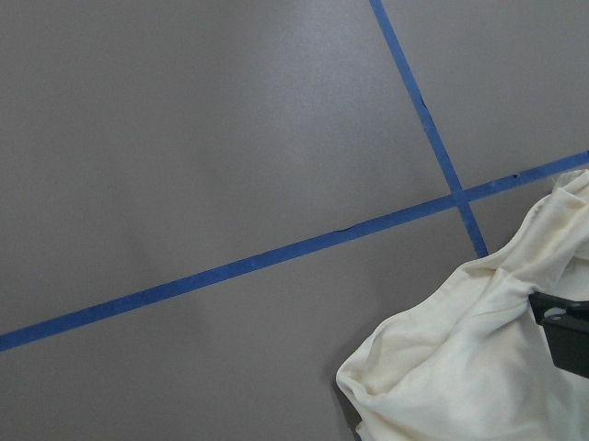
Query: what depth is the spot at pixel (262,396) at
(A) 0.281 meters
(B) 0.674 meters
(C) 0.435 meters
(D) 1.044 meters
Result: A
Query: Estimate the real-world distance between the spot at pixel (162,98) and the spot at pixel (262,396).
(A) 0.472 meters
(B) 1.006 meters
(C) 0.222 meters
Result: C
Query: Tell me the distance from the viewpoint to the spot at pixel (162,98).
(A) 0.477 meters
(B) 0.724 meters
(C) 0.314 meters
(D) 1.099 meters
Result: C
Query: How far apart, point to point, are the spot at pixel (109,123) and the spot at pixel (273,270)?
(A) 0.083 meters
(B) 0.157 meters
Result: B
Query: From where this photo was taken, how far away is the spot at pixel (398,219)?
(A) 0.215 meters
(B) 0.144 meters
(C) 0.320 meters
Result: C
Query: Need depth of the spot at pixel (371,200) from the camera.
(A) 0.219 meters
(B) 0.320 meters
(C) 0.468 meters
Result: B
